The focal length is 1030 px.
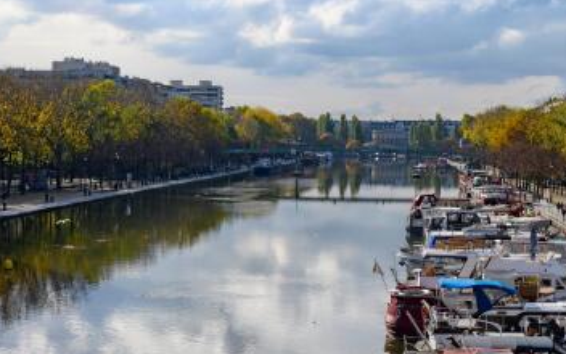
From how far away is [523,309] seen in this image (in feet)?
172

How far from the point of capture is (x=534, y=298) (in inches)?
2400

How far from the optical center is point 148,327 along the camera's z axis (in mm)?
59620

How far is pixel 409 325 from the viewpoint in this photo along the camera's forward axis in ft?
181

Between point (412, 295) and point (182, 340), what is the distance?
41.2 feet

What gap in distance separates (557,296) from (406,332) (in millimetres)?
10413

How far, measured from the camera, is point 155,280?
253ft

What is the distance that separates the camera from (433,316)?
50485mm

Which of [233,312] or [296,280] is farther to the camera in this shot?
[296,280]

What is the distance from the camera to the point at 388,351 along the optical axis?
53681mm

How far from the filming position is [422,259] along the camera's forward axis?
255ft

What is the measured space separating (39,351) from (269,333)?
12257mm

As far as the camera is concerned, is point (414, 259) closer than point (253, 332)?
No

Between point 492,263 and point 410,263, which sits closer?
point 492,263

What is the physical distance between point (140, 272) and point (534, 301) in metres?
33.9

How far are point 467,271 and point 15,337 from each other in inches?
1142

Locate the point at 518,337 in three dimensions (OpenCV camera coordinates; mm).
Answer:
(10267, 6992, 44468)

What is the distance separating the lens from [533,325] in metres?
49.2

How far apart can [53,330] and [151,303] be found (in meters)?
9.69

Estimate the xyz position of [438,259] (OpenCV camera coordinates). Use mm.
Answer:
(11347, 6072, 74881)

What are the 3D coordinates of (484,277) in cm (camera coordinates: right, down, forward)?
(1302, 651, 6590)
